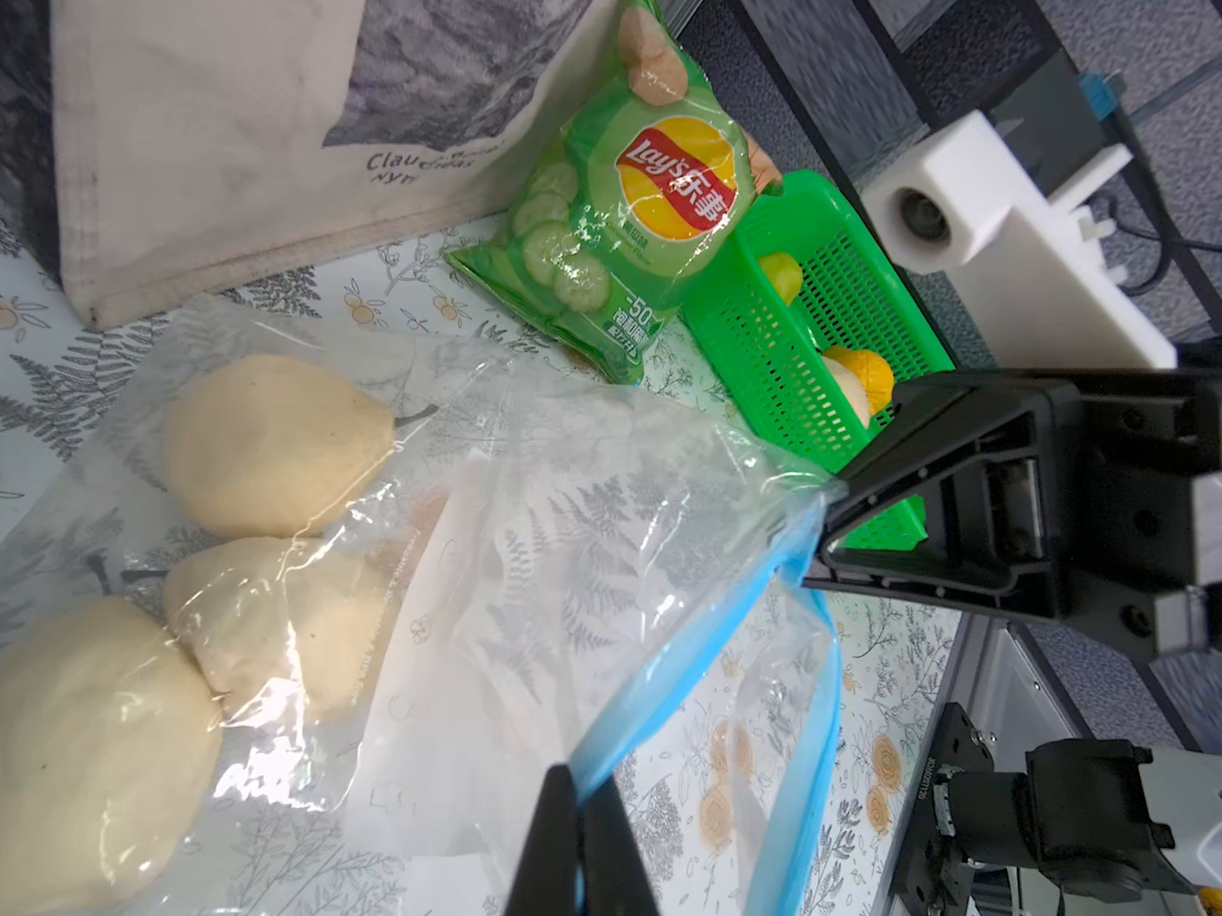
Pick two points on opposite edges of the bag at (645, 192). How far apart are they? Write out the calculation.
Actual size ≈ 12.8 cm
Opposite edges: (558, 132), (720, 244)
Size in pixels = √((720 − 558)² + (244 − 132)²) = 197 px
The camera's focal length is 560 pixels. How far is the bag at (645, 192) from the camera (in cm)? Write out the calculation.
Depth = focal length × actual size ÷ size in pixels = 560 × 12.8 ÷ 197 = 36.4 cm
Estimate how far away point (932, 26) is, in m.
0.529
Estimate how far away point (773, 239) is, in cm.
57.9
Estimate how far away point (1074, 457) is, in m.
0.156
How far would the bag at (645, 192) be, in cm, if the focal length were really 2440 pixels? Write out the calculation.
Depth = focal length × actual size ÷ size in pixels = 2440 × 12.8 ÷ 197 = 158.5 cm
